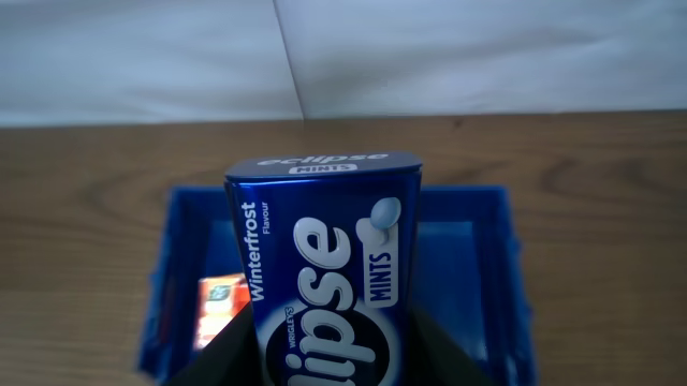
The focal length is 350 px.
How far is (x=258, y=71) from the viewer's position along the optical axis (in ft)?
1.055

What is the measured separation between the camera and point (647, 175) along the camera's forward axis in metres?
0.390

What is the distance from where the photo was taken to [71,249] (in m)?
0.395

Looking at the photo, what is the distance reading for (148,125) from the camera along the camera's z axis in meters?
0.453

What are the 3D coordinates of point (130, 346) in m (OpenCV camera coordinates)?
(-0.213, 0.152, 0.351)

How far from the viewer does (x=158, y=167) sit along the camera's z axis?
0.429 metres

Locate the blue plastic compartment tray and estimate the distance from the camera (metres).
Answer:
(176, 257), 0.310 metres

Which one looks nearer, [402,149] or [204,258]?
[204,258]

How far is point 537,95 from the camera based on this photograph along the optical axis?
1.153ft

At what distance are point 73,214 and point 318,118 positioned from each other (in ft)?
1.024

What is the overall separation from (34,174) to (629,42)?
640 millimetres

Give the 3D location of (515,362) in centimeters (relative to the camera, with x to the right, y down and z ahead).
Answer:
(13.8, 13.2, 27.6)

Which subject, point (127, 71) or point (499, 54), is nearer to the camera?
point (499, 54)

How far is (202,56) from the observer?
30.2 centimetres

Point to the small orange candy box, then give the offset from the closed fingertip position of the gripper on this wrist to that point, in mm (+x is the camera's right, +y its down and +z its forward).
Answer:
[220, 303], offset (-113, 70, 227)

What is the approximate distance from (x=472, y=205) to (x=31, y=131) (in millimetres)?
555

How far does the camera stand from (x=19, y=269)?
0.389m

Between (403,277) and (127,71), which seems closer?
(403,277)

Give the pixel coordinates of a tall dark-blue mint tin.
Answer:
(321, 252)

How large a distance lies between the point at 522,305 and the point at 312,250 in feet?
0.871
